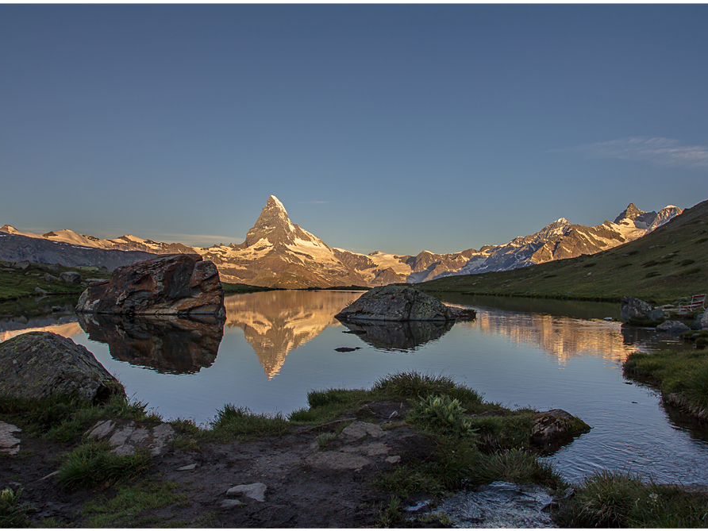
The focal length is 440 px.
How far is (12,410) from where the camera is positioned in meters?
15.4

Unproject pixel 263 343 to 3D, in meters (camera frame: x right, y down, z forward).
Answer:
(-8.42, 7.26, 40.66)

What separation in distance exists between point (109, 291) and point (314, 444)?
6887 cm

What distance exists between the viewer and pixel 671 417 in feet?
61.2

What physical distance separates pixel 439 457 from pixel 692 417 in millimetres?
13030

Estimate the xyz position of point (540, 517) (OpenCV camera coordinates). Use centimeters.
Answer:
(431, 582, 1033)

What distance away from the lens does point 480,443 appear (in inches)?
570

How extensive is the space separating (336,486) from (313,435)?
4.06 meters

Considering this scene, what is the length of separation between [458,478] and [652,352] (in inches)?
1114

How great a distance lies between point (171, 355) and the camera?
3349 cm

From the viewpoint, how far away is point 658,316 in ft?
172

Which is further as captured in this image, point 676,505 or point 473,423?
point 473,423

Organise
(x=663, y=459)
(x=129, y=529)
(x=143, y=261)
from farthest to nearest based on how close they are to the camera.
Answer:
(x=143, y=261) > (x=663, y=459) > (x=129, y=529)

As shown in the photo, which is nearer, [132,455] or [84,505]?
[84,505]

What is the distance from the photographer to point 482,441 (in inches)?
581

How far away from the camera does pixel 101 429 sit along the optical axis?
14360mm

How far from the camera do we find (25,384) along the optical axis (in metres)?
16.1

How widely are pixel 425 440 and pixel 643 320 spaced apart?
49.1 meters

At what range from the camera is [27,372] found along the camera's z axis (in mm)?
16412

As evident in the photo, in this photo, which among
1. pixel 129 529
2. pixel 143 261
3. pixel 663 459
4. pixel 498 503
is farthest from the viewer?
pixel 143 261

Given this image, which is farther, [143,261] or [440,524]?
[143,261]

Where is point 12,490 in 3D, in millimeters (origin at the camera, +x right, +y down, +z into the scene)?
(-8543, 5618, 10696)

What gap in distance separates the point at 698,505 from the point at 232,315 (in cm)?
6889
